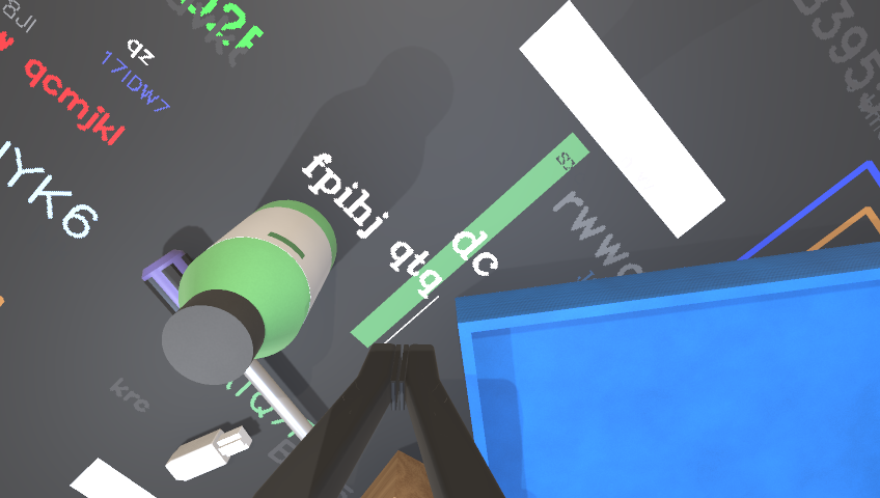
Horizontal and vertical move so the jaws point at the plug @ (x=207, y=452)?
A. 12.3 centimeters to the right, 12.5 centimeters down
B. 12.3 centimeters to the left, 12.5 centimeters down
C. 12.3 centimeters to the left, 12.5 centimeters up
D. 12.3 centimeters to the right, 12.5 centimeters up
B

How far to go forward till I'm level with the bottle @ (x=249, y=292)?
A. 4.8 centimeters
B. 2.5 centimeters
B

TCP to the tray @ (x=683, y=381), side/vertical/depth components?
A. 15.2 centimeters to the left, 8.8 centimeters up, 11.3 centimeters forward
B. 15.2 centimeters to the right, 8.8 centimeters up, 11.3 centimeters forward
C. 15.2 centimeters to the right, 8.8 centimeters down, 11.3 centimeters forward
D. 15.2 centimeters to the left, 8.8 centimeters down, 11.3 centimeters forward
C

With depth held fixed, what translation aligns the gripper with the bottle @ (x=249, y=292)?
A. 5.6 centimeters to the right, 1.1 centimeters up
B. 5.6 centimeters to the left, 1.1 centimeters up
B

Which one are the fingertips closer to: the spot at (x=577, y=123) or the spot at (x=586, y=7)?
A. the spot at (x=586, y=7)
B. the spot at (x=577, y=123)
B

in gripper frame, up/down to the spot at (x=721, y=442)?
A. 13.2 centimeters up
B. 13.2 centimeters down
B

